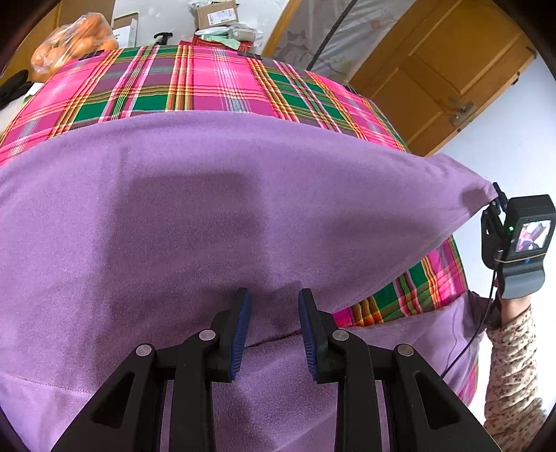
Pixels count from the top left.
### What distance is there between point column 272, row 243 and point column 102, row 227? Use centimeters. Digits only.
12.2

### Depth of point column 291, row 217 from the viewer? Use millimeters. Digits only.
164

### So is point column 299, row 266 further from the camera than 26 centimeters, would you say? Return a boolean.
False

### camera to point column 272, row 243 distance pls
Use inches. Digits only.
5.9

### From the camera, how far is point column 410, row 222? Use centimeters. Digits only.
20.9

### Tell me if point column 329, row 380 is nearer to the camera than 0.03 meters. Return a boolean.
False

